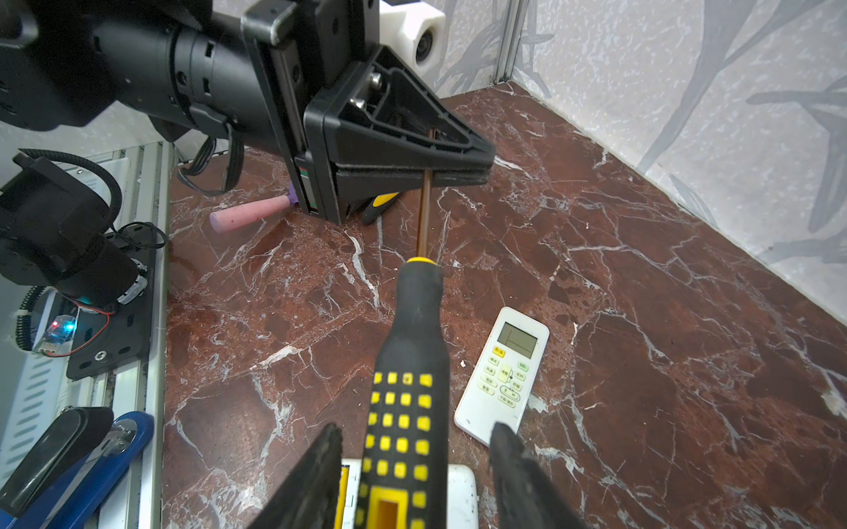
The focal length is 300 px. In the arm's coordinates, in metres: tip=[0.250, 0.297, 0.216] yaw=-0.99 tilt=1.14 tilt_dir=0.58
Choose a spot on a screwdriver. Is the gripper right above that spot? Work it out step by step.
Screwdriver: pixel (409, 349)
Where the gripper would land: (409, 437)
Gap right in the picture: about 0.001 m
Gap up in the picture: about 0.021 m
Picture right, in the arm's axes = (cos(yaw), sin(yaw)) = (cos(-0.99), sin(-0.99)) = (0.549, -0.836)
Picture up, in the arm's axes = (-sin(yaw), cos(yaw)) = (0.836, 0.549)
Move = gap right * picture right + gap up * picture up = 0.001 * (0.549, -0.836) + 0.021 * (0.836, 0.549) = (0.018, 0.011) m
Goal = tip + move = (0.250, 0.297) + (0.018, 0.011) = (0.268, 0.308) m
Length of the move = sqrt(0.018^2 + 0.011^2) = 0.021 m
Lined up (within 0.02 m)? 0.021 >= 0.02, so no
